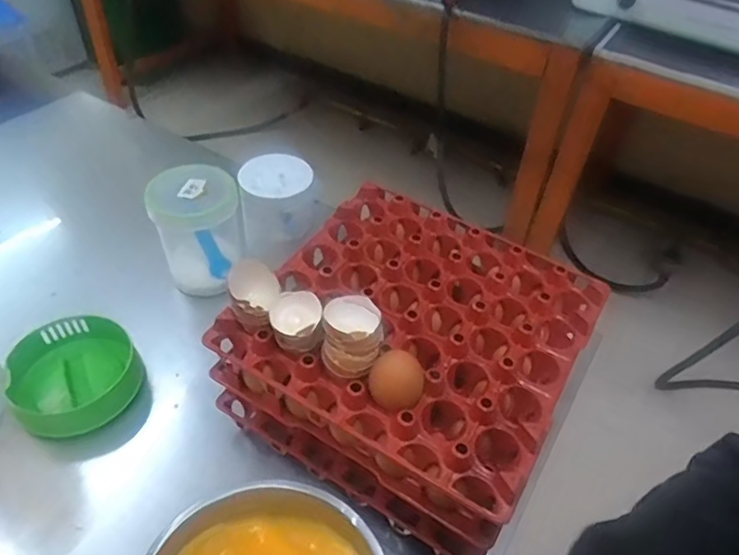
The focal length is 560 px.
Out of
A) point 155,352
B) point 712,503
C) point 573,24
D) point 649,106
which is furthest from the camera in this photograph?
point 573,24

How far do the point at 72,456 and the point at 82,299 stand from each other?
21.4 cm

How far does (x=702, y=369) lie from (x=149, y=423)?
1710 millimetres

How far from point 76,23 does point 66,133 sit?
6.054 feet

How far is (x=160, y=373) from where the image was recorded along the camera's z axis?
0.633 metres

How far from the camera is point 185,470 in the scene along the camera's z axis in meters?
0.554

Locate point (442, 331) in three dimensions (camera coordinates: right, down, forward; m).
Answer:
(0.071, 0.053, 0.549)

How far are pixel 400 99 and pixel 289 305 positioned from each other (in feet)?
7.106

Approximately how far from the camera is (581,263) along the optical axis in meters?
2.109

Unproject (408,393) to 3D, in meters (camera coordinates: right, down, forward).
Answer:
(0.031, 0.093, 0.451)

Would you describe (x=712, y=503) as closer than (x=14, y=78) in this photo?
Yes

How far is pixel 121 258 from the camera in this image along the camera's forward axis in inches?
28.95

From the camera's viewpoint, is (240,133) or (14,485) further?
(240,133)

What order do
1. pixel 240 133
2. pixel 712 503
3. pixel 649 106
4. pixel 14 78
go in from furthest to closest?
pixel 240 133, pixel 649 106, pixel 14 78, pixel 712 503

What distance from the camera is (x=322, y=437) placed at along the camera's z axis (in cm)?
49.3

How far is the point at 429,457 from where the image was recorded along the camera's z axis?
1.437 feet

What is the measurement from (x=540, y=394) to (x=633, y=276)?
1833mm

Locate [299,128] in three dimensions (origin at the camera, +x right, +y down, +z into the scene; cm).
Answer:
(-34.6, -73.0, 276.1)

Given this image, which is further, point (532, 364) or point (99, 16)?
point (99, 16)

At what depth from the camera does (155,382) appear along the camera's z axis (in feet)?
2.059

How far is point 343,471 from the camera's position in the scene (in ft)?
1.734

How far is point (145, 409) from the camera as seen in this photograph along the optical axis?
0.607 meters

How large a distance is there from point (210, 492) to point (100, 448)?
0.132m
